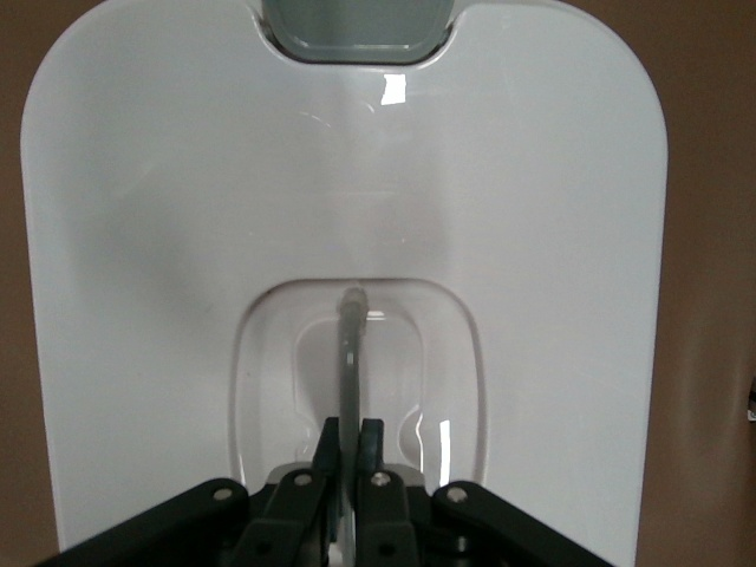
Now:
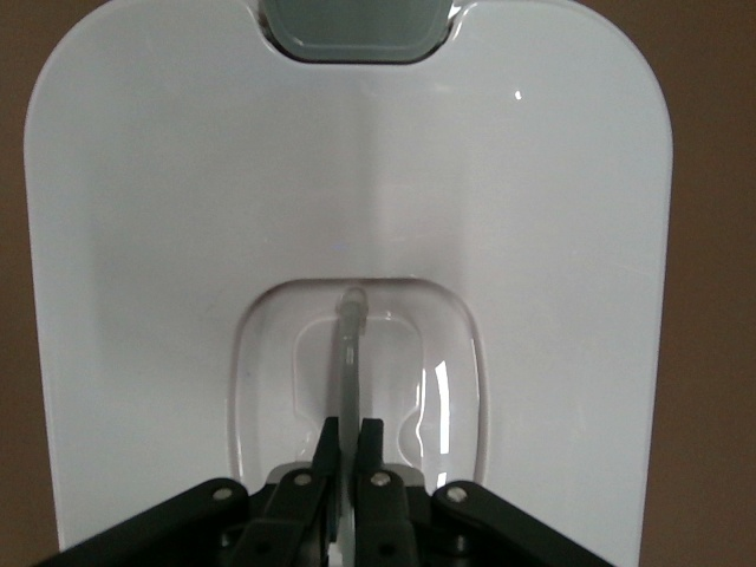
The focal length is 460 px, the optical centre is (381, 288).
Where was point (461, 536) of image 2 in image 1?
on the gripper
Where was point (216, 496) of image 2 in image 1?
on the gripper
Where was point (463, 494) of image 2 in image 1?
on the gripper
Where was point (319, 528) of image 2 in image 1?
on the gripper
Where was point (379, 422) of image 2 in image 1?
on the gripper
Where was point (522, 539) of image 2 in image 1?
on the gripper
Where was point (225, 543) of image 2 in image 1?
on the gripper
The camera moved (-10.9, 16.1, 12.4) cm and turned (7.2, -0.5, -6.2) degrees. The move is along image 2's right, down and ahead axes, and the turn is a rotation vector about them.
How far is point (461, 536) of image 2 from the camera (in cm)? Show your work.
Same point in image 1: it moves with the camera, so can't triangulate
Estimated depth ~ 10.4 cm
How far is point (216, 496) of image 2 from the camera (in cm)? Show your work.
Same point in image 1: it moves with the camera, so can't triangulate
Estimated depth ~ 10.9 cm
